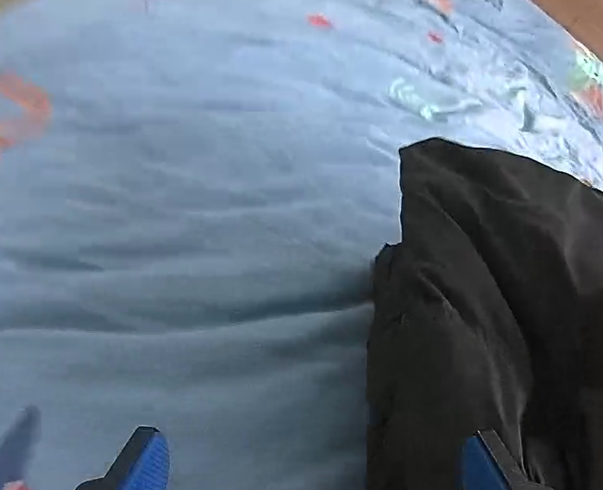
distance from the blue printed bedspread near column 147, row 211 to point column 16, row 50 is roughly 0.25 m
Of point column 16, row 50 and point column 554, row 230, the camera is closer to point column 554, row 230.
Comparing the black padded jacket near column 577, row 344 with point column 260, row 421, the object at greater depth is point column 260, row 421.
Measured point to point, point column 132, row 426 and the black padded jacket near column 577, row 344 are 0.25 m apart.
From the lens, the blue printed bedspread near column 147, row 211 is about 0.33 m away.
